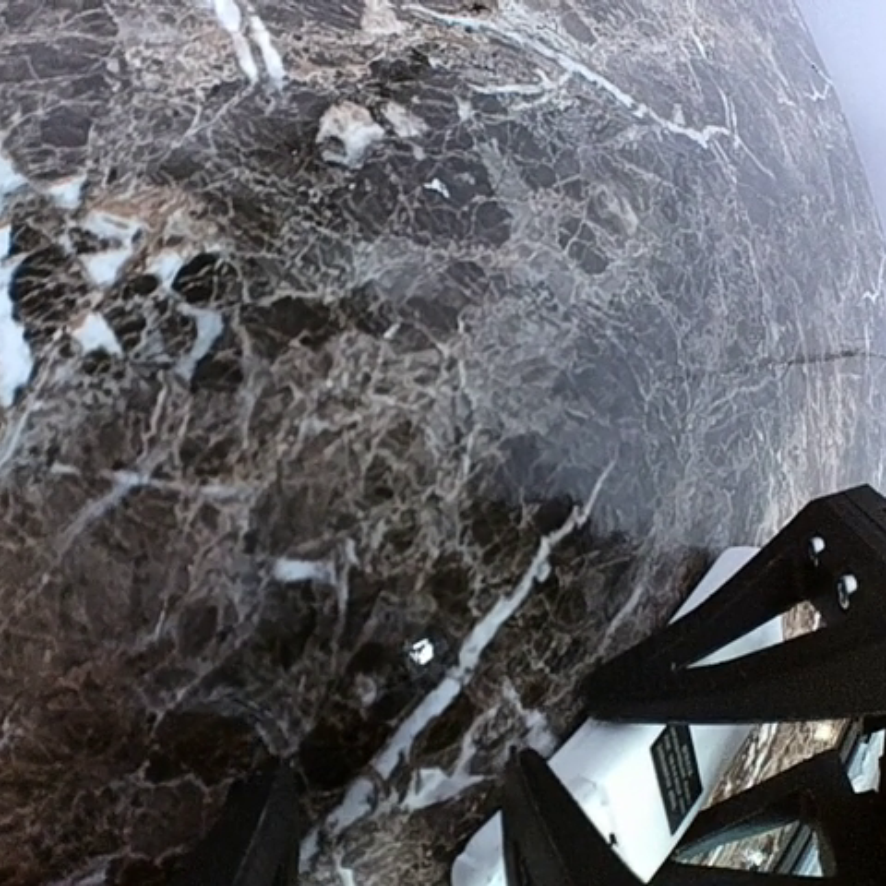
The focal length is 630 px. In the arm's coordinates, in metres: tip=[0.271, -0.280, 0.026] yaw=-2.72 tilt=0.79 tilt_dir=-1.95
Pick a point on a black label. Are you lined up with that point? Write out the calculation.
Black label: at (680, 779)
Going straight down, the gripper lands at: (353, 754)
Error right in the image ≈ 0.086 m
Error up in the image ≈ -0.029 m
Image right, in the arm's axes = (cos(yaw), sin(yaw)) = (cos(-2.72), sin(-2.72)) = (-0.912, -0.409)
Image up, in the arm's axes = (-sin(yaw), cos(yaw)) = (0.409, -0.912)
Move = error right × image right + error up × image up = 0.086 × (-0.912, -0.409) + (-0.029) × (0.409, -0.912) = (-0.090, -0.009) m
Target = tip + move = (0.271, -0.280) + (-0.090, -0.009) = (0.181, -0.289) m
Distance to move = √((-0.090)² + (-0.009)²) = 0.090 m
Lined up (within 0.02 m)? 0.090 ≥ 0.02, so no
